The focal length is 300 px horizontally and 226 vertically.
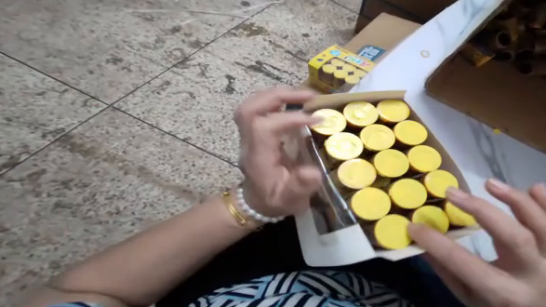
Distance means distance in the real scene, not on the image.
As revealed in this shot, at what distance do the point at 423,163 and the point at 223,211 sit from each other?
0.19 m

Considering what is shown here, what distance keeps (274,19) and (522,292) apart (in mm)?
1384

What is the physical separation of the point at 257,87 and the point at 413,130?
3.094 feet

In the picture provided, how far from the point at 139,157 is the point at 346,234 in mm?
988

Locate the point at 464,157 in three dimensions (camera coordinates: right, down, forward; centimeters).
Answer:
(23.7, 0.9, 33.2)

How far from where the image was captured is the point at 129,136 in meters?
1.13

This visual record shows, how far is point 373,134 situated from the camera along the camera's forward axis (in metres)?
0.25

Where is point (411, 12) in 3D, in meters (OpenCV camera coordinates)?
(0.454, -0.630, 0.886)

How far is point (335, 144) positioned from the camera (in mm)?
247

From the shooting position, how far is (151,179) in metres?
1.09

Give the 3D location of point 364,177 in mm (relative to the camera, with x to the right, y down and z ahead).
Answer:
(73, 26, 234)

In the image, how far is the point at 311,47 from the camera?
3.925 feet

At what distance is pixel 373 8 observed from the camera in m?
0.97

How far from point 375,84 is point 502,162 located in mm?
212

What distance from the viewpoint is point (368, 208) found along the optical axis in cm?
22.5

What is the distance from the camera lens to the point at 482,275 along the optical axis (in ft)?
0.54

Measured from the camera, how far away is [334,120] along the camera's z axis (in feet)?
0.83

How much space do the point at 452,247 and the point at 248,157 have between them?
0.16m
